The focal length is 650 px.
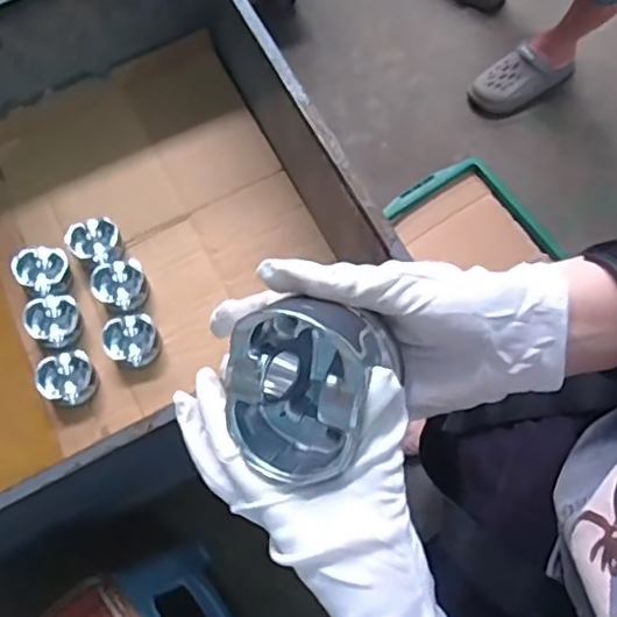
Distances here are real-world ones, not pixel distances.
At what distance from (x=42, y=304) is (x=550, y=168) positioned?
1.151 m

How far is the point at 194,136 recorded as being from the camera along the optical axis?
1228 mm

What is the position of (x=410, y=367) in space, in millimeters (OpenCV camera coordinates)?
(52, 30, 332)

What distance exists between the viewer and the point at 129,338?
3.455 feet

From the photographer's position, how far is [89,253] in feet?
3.637

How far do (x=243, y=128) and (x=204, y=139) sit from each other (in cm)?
7.7

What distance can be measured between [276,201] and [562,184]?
2.400 ft

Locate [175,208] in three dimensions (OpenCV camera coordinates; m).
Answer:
(-0.241, -0.180, 1.183)

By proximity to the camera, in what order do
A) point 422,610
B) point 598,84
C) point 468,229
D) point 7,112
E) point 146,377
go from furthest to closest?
point 598,84
point 468,229
point 7,112
point 146,377
point 422,610

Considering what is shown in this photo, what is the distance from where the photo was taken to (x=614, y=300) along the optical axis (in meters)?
0.323

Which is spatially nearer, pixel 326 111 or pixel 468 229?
pixel 468 229

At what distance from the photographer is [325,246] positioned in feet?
3.962

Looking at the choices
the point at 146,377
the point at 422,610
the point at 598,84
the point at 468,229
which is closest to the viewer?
the point at 422,610

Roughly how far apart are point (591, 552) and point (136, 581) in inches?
34.81

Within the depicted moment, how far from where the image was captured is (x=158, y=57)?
120.7 cm

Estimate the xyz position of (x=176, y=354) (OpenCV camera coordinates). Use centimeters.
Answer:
(-22.1, 7.7, 109.4)

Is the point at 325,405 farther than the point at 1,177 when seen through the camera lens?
No

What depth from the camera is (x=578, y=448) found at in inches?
14.39

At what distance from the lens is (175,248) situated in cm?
115.3

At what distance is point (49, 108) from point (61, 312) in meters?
0.407

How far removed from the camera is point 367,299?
1.015 feet

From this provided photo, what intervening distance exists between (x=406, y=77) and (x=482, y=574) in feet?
5.067
